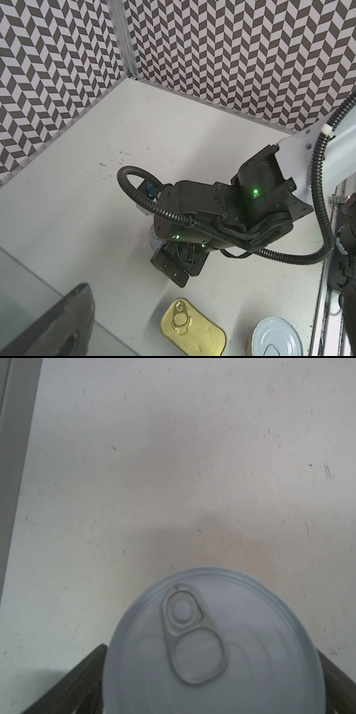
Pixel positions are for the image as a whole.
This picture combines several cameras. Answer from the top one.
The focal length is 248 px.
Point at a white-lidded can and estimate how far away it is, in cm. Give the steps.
Position in the image: (276, 337)
Endpoints: (251, 336), (299, 336)
Size in the image = 299 − 251 = 48 px
Physical size ≈ 7.0 cm
Depth = focal length × physical size / size in the image = 248 × 7.0 / 48 = 36.2 cm
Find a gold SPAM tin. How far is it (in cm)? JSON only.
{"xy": [191, 329], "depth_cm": 37.5}
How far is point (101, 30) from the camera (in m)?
0.74
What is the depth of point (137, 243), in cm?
50.4
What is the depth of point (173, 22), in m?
0.72
